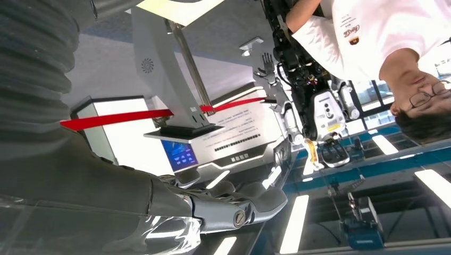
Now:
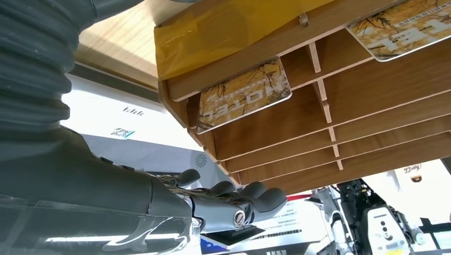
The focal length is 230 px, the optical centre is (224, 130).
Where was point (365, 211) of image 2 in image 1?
[312, 97]
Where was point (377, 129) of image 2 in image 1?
out of view
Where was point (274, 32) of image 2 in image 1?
out of view
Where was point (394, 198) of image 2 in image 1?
[336, 65]
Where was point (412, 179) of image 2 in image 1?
[350, 42]
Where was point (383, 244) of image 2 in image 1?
[325, 122]
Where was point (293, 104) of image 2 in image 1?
out of view
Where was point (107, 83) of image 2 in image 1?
out of view
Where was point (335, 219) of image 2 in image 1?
[286, 108]
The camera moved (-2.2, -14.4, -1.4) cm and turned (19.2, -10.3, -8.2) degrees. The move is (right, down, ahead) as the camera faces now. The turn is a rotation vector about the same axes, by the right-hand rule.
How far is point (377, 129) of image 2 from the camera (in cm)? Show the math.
In image 1: out of view, so can't triangulate
Depth ≈ 18.4 cm
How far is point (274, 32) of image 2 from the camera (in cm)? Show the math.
In image 1: out of view, so can't triangulate
Depth ≈ 13.8 cm
